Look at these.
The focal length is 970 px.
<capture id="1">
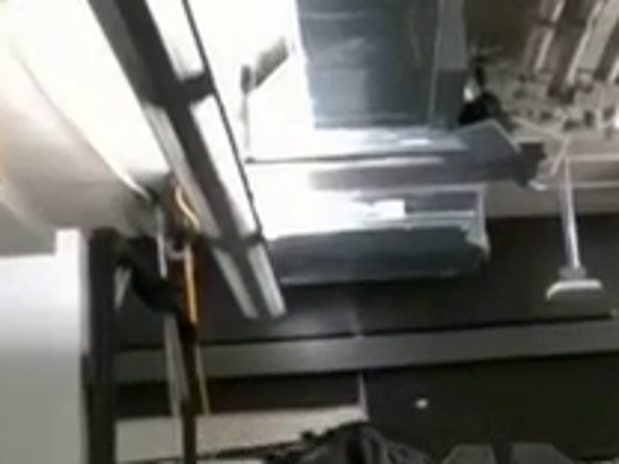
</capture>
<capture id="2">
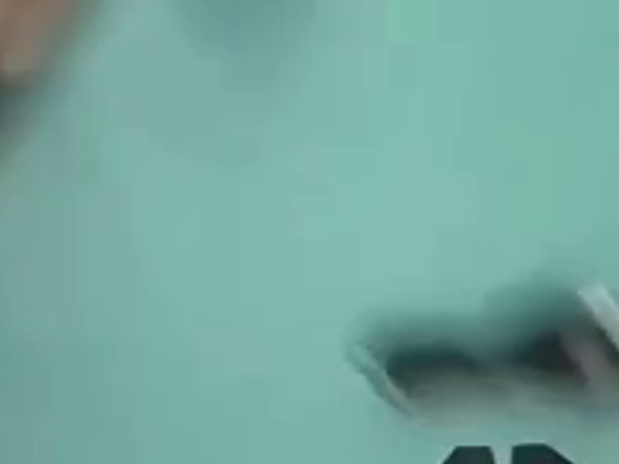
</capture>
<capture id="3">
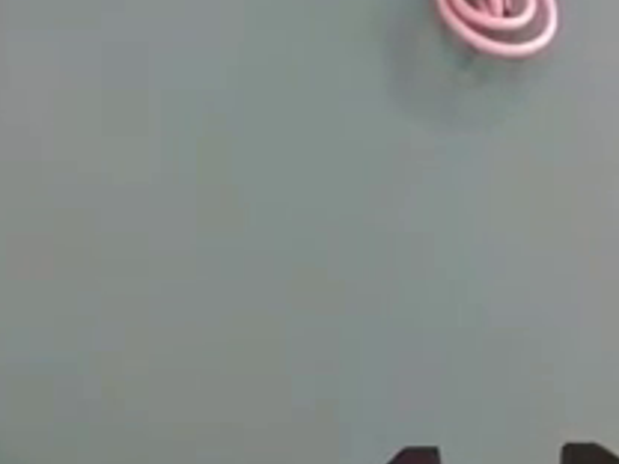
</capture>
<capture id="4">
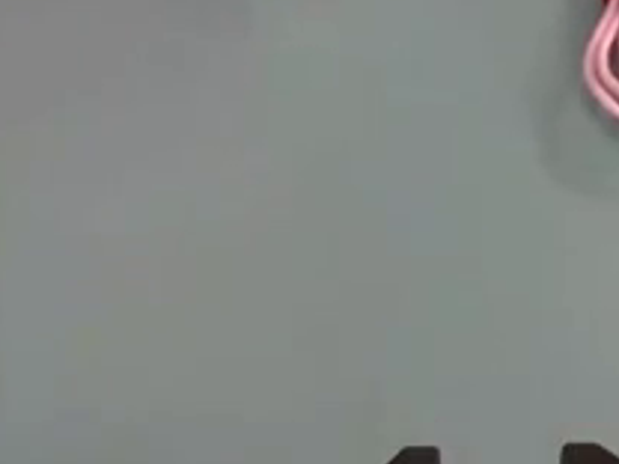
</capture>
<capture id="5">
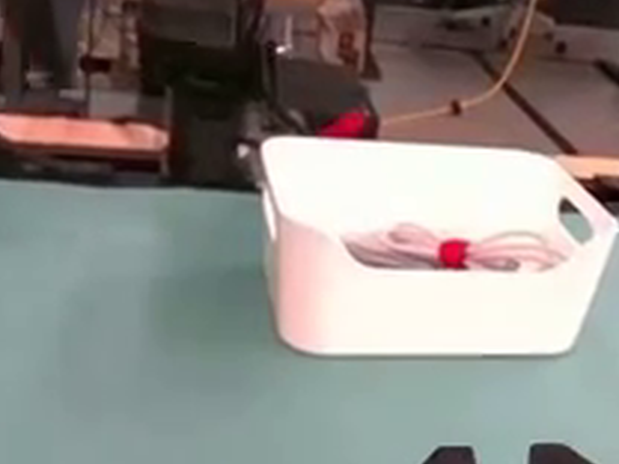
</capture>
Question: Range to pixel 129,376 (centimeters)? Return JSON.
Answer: {"value_cm": 50}

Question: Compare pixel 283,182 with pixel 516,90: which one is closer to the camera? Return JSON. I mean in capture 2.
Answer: {"value": "pixel 516,90"}

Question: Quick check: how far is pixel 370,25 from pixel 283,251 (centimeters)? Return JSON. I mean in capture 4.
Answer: {"value_cm": 11}

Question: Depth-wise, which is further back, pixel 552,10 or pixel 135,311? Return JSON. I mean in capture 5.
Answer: {"value": "pixel 552,10"}

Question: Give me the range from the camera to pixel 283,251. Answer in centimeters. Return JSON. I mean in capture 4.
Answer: {"value_cm": 30}

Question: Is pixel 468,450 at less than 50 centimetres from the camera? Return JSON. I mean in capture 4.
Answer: {"value": true}

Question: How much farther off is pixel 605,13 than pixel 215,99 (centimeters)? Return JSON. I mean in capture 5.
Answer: {"value_cm": 419}

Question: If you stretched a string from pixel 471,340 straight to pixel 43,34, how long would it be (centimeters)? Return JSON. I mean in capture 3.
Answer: {"value_cm": 17}

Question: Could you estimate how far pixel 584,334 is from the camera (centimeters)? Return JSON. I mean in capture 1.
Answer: {"value_cm": 505}

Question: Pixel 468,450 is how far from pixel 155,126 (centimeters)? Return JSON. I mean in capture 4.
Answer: {"value_cm": 16}

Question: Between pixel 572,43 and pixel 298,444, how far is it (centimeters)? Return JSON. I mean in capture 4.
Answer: {"value_cm": 18}

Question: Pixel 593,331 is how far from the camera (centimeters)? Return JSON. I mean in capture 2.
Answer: {"value_cm": 29}

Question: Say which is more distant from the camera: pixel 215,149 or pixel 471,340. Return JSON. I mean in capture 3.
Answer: {"value": "pixel 215,149"}

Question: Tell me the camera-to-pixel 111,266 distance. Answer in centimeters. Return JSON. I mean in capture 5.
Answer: {"value_cm": 61}

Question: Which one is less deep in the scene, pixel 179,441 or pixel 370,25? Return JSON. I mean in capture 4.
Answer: {"value": "pixel 179,441"}

